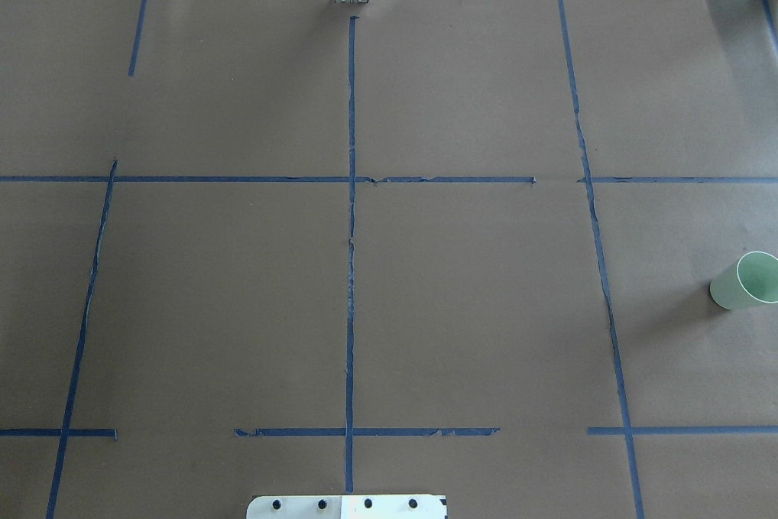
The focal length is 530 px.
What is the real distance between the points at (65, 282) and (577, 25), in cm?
100.9
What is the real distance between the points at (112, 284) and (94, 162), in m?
0.226
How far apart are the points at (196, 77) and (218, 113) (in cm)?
9.1
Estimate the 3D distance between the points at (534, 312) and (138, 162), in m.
0.693
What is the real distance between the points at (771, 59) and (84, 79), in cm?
126.5
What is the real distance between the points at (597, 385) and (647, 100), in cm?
52.2
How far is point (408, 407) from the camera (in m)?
0.769
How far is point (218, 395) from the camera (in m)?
0.771
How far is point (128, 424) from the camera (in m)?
0.760
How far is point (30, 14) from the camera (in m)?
1.024
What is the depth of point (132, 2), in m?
1.027
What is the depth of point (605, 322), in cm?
81.6
